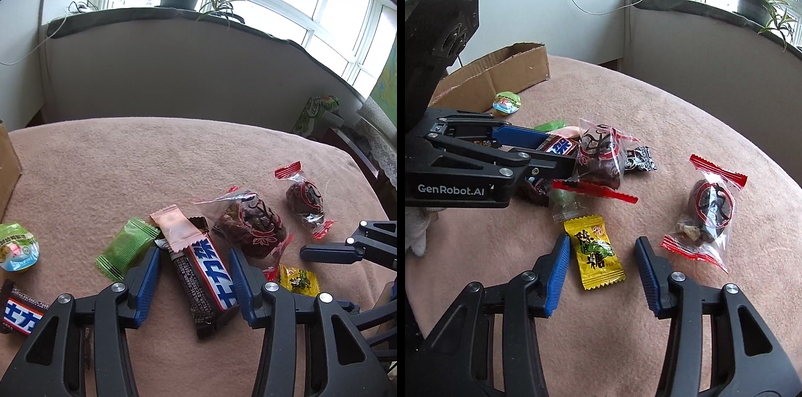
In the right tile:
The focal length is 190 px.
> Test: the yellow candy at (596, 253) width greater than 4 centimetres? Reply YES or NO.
NO
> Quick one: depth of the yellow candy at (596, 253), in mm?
112 millimetres
